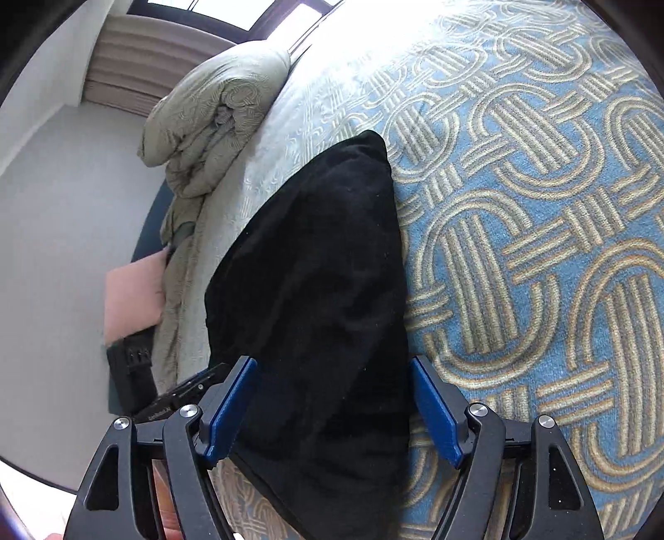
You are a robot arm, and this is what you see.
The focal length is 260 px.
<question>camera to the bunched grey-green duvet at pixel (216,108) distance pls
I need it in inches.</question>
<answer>It's about 23.3in away.</answer>
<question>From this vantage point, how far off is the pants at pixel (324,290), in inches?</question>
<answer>5.8in from the camera.</answer>
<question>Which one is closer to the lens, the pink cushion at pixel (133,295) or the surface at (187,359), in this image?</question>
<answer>Pretty sure it's the surface at (187,359).</answer>
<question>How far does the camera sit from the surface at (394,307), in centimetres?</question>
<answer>Close to 12.3cm.</answer>
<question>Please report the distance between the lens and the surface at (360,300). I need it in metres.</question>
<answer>It's 0.132m away.</answer>
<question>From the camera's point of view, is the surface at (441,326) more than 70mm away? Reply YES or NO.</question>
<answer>YES.</answer>
